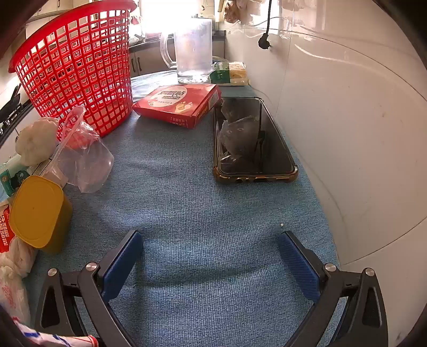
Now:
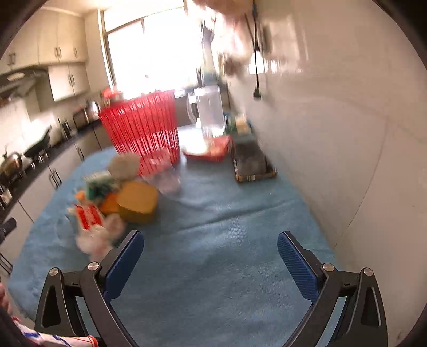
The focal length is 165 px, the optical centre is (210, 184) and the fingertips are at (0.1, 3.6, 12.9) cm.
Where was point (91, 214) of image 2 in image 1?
[5, 225]
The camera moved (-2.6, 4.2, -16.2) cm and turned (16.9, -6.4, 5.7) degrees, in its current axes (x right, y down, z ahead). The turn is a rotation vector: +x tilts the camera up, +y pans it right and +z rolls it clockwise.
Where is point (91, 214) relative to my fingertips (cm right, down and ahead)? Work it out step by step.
Same point in image 1: (5, 225)
Lens distortion: too large to triangulate
Depth by eye ≈ 23.3 cm
Right of the camera ≈ -21.2 cm
Down from the camera ≈ 5.3 cm
From the fingertips = (right, down, depth) − fingertips = (-21.2, 5.3, 23.3) − (0.1, 3.6, 12.9) = (-21.3, 1.7, 10.4) cm
Between the fingers? no
